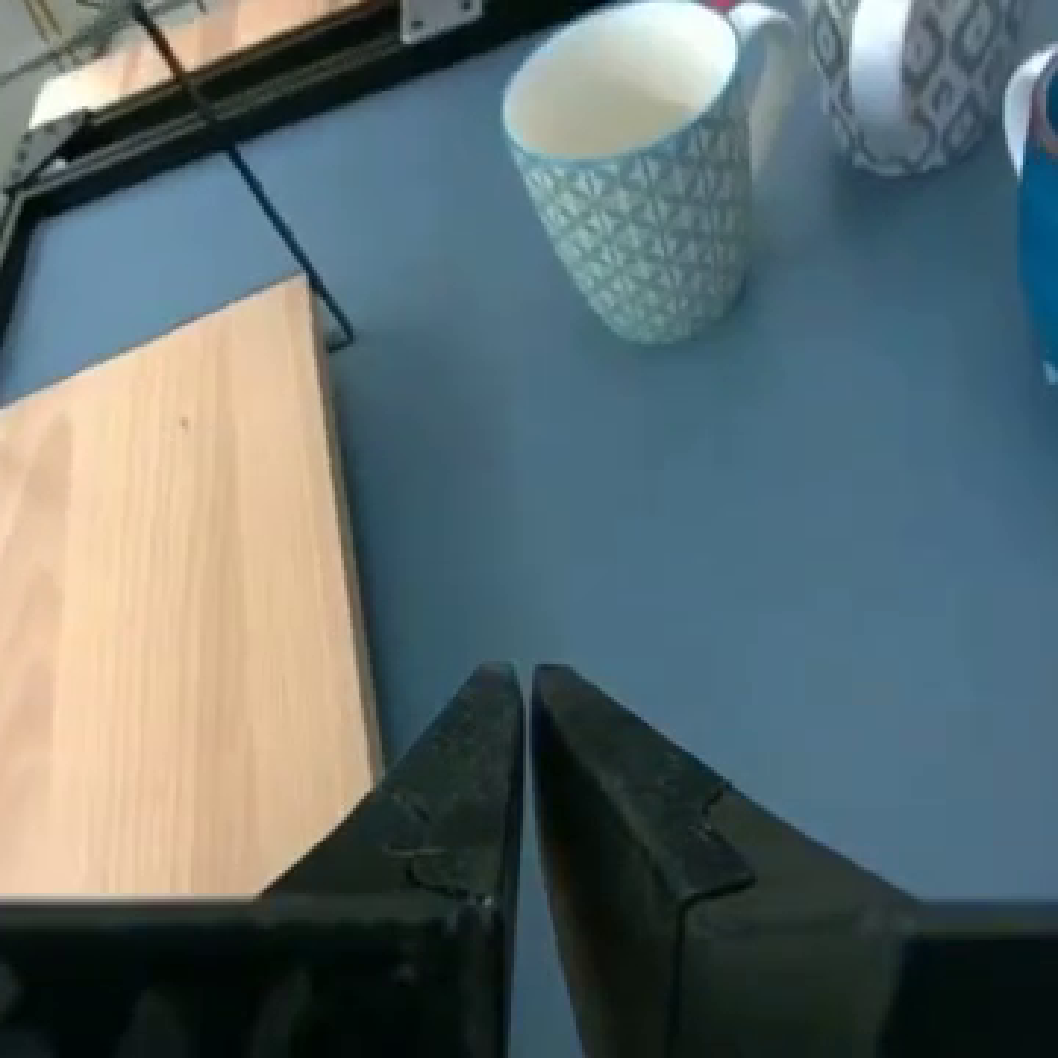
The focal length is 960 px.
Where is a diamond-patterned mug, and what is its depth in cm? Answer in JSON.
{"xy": [642, 160], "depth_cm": 30.6}
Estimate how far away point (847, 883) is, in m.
0.061
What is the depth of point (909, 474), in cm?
32.7
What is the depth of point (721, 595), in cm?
33.1
